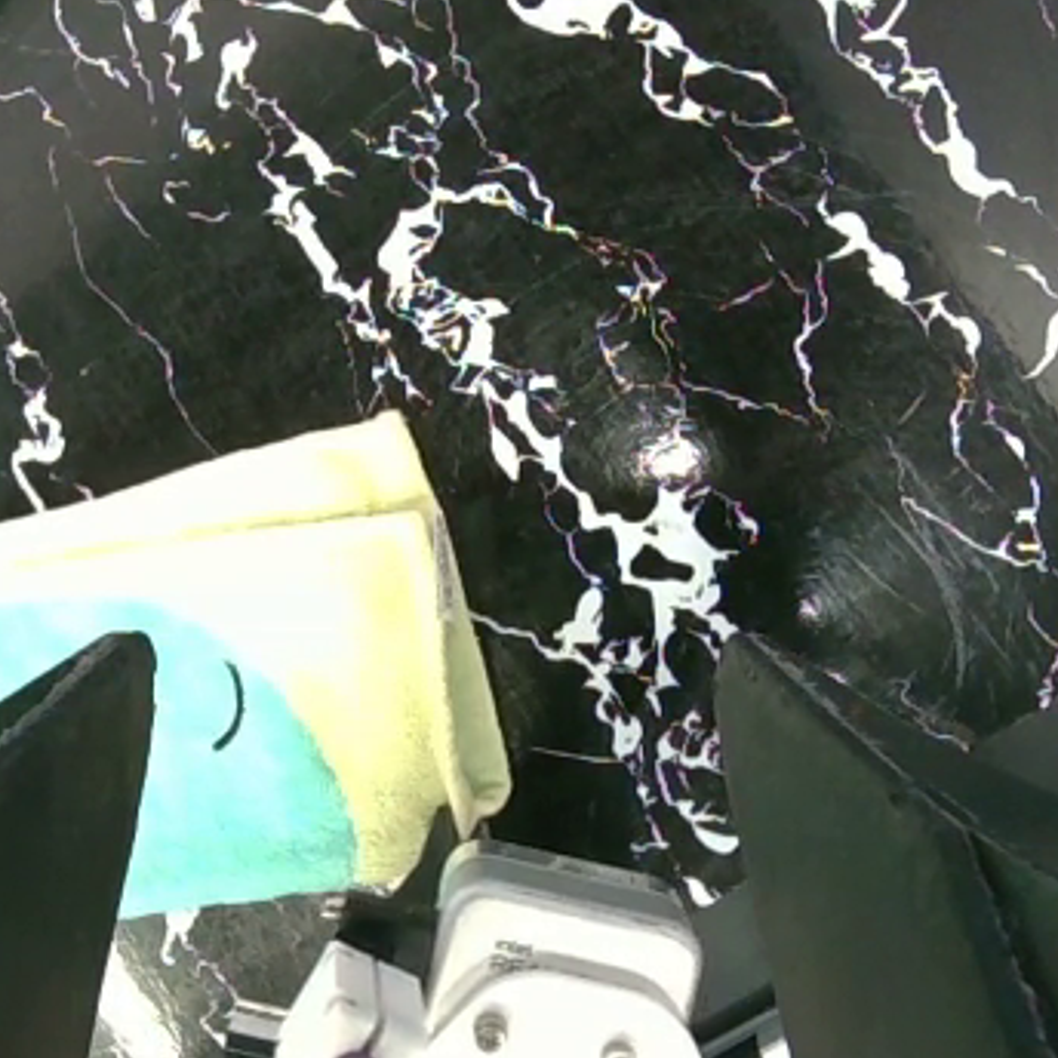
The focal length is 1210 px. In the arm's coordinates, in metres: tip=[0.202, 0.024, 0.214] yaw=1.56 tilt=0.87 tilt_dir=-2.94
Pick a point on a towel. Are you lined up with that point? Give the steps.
Towel: at (287, 576)
Where the gripper would land if it went straight down: (616, 559)
Offset right in the picture ≈ -0.098 m
Offset up in the picture ≈ -0.005 m
Picture right, in the arm's axes = (cos(yaw), sin(yaw)) = (cos(1.56), sin(1.56)) = (0.011, 1.000)
Picture up, in the arm's axes = (-sin(yaw), cos(yaw)) = (-1.000, 0.011)
Move = offset right × picture right + offset up × picture up = -0.098 × (0.011, 1.000) + (-0.005) × (-1.000, 0.011) = (0.004, -0.098) m
Target = tip + move = (0.202, 0.024) + (0.004, -0.098) = (0.206, -0.074) m
Distance to move = √(0.004² + (-0.098)²) = 0.098 m
Lined up (within 0.02 m)? 0.098 ≥ 0.02, so no
